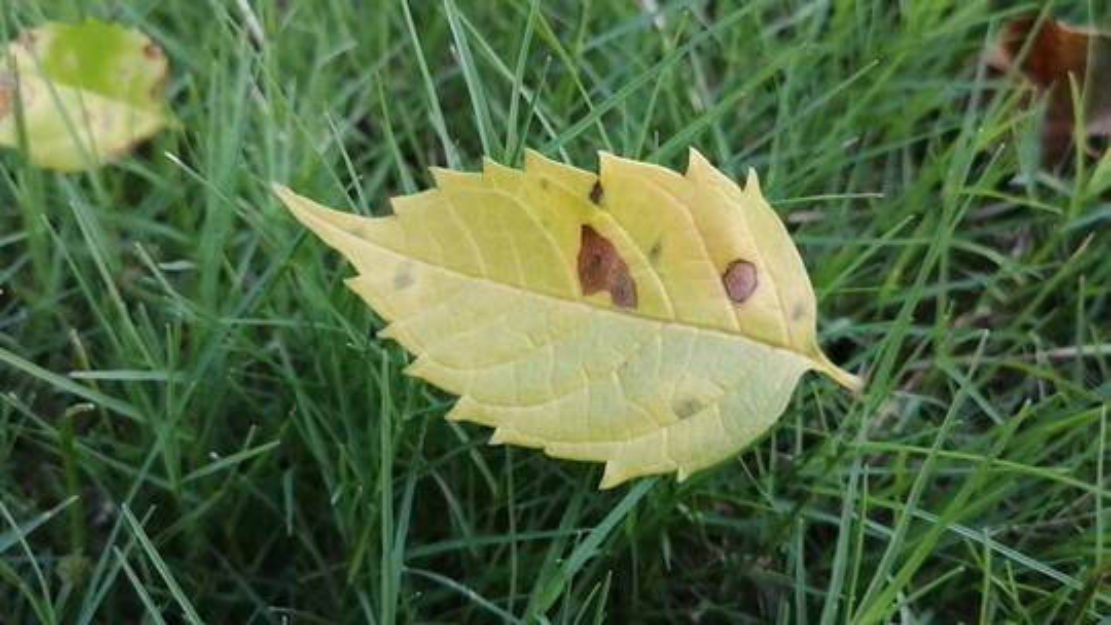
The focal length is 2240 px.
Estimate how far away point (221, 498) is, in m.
0.343
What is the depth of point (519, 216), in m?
0.317
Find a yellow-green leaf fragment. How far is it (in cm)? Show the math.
Pixel: (593, 307)
Endpoints: (276, 192), (861, 385)
Span in pixels = √((861 - 276)² + (385 - 192)²) = 616 px
Physical span ≈ 8.7 cm
Distance from the camera = focal length × physical span / span in pixels = 2240 × 8.7 / 616 = 31.6 cm
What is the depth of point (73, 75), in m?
0.382
